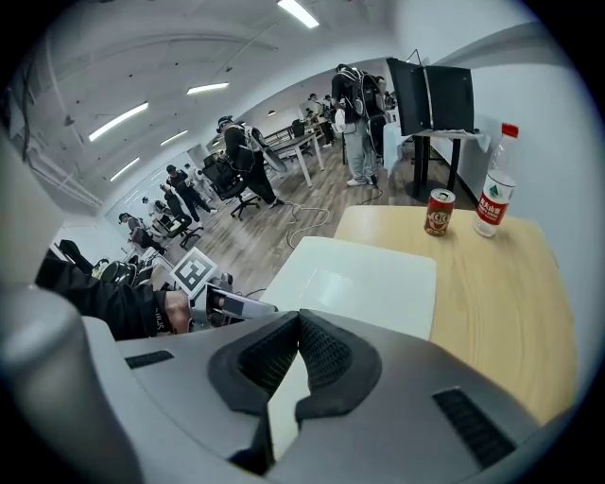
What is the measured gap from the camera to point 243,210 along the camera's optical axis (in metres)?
2.667

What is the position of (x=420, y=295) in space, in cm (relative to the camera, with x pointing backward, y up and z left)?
(-15.3, -7.8, -16.4)

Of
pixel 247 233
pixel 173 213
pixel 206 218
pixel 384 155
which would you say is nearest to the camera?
pixel 384 155

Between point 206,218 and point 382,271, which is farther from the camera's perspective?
point 206,218

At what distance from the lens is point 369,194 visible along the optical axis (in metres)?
1.602

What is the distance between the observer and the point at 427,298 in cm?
14.6

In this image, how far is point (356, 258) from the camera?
0.229 m

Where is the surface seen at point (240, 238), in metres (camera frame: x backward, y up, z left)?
(-1.975, -0.007, 0.860)

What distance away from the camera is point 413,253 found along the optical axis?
243mm

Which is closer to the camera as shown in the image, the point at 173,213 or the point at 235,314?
the point at 235,314

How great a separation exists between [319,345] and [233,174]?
110.72 inches

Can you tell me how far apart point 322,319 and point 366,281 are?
0.138 meters

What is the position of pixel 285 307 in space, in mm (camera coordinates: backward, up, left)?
(-215, -112, 24)

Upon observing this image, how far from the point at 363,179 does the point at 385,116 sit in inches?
32.09

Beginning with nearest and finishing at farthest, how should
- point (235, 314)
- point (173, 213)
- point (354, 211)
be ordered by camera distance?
1. point (235, 314)
2. point (354, 211)
3. point (173, 213)

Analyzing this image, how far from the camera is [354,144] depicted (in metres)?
1.449

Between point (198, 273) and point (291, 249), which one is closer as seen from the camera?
point (198, 273)

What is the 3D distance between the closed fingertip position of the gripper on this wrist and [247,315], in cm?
12.2

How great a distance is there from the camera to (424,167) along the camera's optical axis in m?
1.264

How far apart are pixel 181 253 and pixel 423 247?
11.220 ft

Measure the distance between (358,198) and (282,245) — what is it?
42.14 inches

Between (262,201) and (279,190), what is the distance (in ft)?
1.327

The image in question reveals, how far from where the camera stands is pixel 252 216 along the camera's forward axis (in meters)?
2.320

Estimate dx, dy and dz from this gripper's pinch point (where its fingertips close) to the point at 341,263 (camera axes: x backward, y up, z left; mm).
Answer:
(-128, 10, -77)

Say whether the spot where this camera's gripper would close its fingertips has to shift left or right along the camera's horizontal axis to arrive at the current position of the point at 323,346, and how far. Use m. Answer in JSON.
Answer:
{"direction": "right", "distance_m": 0.023}

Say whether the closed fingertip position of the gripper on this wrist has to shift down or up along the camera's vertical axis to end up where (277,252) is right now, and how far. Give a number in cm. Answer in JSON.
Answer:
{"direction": "down", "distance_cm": 10.2}

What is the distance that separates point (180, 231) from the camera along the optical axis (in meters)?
2.341
